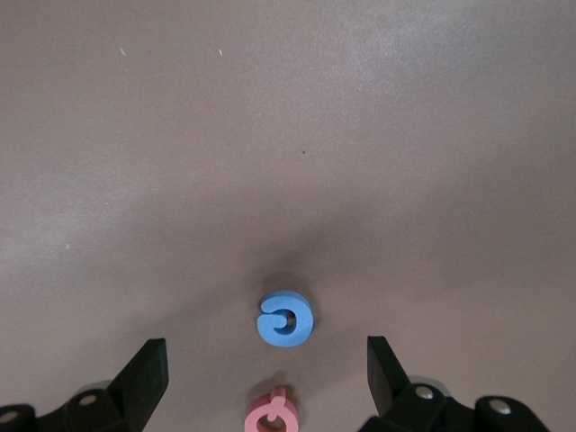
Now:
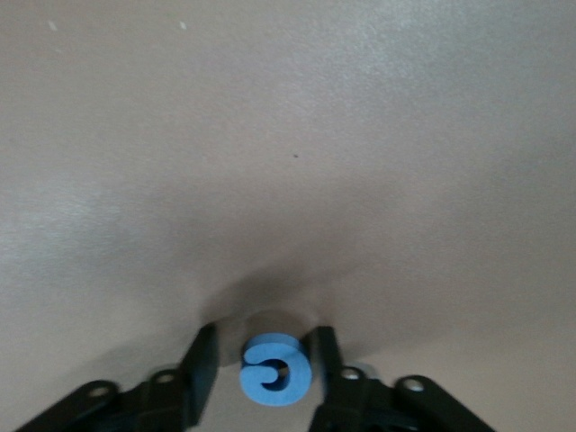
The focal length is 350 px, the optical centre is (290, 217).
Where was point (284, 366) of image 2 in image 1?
[292, 315]
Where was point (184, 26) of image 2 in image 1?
[221, 53]
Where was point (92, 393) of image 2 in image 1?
on the gripper
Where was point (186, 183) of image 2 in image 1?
[219, 171]
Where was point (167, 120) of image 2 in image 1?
[206, 123]
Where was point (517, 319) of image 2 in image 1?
[474, 282]
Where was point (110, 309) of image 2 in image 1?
[157, 269]
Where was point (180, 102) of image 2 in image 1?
[216, 109]
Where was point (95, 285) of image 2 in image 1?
[146, 250]
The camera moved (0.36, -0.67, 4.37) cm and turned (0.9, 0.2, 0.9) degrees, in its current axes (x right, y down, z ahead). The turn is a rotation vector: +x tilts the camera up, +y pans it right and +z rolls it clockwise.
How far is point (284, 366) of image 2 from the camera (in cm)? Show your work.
Same point in image 1: (292, 315)
Lens distortion: small
With the camera's turn undone = (292, 315) rotated by (-0.9, -0.2, -0.9) degrees = (292, 321)
Parallax in y = 321 - 366 = -45 px
Pixels from centre = 321 - 217 = 104 px
Depth = (focal length * move down - pixels from centre * move ahead) / parallax = (350 * (-0.67) - 104 * 4.37) / (-45) = (-234.5 - 454.48) / (-45) = -688.98 / (-45) = 15.3 cm
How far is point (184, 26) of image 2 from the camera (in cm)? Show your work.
Same point in image 1: (221, 53)
Lens distortion: small
With the camera's turn undone = (221, 53) rotated by (-0.9, -0.2, -0.9) degrees = (218, 61)
Parallax in y = 61 - 26 = 35 px
Pixels from centre = 61 - 217 = -156 px
Depth = (focal length * move down - pixels from centre * move ahead) / parallax = (350 * (-0.67) - (-156) * 4.37) / 35 = (-234.5 - (-681.72)) / 35 = 447.22 / 35 = 12.8 cm
